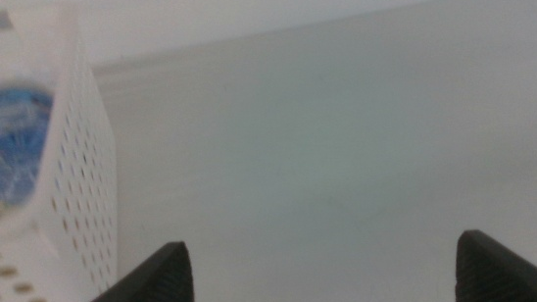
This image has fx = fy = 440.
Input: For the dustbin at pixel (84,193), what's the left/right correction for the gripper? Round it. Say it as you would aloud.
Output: left fifteen centimetres
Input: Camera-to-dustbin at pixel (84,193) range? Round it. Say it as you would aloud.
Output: twenty-nine centimetres
